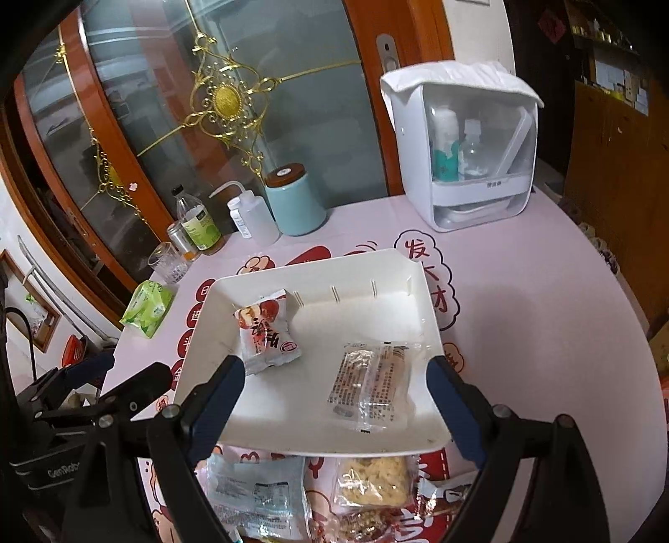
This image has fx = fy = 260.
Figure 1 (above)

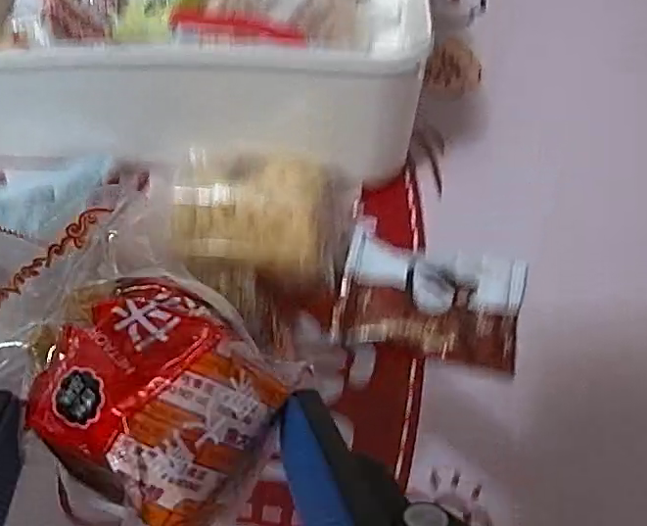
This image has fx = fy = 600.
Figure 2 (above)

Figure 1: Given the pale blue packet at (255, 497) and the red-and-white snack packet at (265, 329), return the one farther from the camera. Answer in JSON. {"result": "red-and-white snack packet"}
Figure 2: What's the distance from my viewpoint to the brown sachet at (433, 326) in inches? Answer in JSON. {"result_in": 9.5}
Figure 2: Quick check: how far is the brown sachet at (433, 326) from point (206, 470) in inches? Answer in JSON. {"result_in": 5.9}
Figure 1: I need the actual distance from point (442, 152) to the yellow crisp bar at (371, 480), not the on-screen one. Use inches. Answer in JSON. {"result_in": 18.3}
